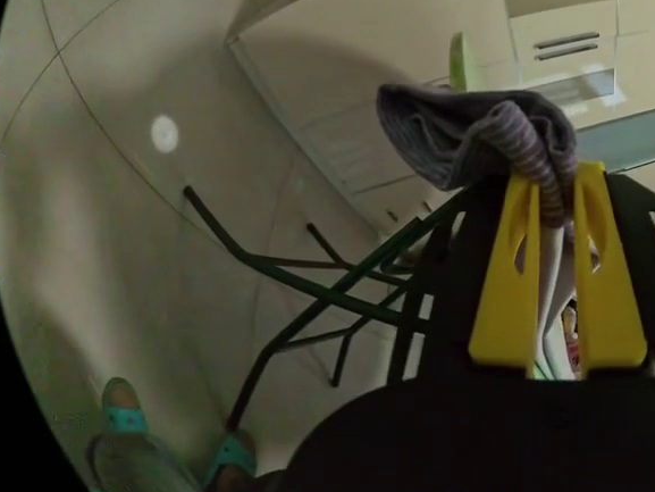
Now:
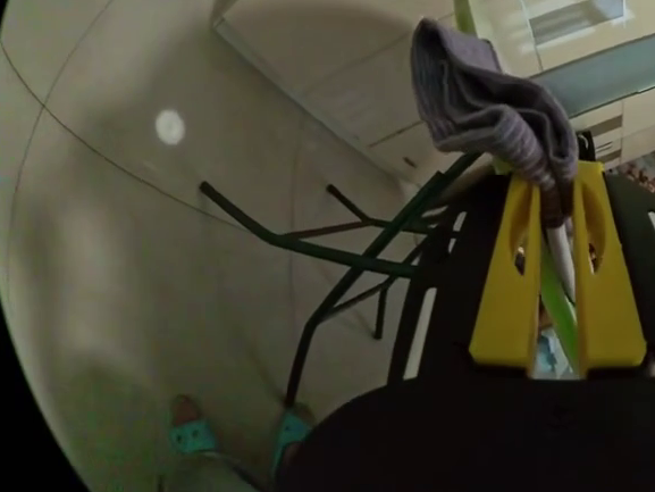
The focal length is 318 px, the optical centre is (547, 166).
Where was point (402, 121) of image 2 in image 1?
[390, 174]
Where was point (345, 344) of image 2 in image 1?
[298, 386]
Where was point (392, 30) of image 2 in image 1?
[393, 81]
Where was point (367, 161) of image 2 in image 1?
[350, 208]
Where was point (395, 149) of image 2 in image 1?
[379, 200]
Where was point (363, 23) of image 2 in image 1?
[367, 70]
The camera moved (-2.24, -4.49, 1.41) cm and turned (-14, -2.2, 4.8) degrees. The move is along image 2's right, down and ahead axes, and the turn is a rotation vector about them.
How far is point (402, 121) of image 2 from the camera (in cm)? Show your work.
Same point in image 1: (390, 174)
Lens distortion: too large to triangulate
Depth by eye ≈ 153.6 cm
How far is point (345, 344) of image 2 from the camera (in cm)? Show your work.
Same point in image 1: (298, 386)
Lens distortion: too large to triangulate
Depth by eye ≈ 107.9 cm
